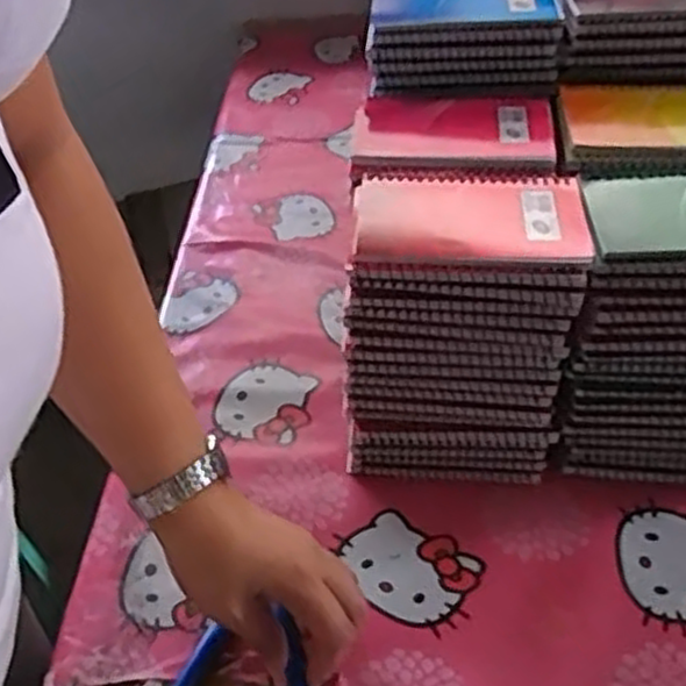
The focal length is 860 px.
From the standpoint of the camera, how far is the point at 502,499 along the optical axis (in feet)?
1.976

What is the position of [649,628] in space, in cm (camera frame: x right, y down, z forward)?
(18.2, 17.0, 53.6)

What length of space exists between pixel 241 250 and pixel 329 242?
84 millimetres

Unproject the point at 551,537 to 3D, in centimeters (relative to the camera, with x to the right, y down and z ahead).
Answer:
(13.5, 12.6, 57.8)

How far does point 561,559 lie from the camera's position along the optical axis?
1.867ft

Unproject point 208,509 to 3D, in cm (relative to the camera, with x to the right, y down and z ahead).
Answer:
(-7.5, 9.2, 47.6)

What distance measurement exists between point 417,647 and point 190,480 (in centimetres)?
17.3

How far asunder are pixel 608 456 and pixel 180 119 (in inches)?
31.83

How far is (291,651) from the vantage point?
20.00 inches

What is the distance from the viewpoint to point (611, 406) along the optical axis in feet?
1.872

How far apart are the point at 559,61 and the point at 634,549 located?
0.344 meters

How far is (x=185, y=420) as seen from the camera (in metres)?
0.478

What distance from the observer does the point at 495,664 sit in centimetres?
51.6

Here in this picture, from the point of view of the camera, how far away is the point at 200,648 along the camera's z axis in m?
0.528

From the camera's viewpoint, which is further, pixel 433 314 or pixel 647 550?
pixel 647 550

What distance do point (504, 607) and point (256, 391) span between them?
0.246 m

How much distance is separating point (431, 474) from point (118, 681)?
24.5 centimetres

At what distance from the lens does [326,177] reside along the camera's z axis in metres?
0.898

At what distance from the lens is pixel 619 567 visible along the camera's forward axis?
1.854 ft
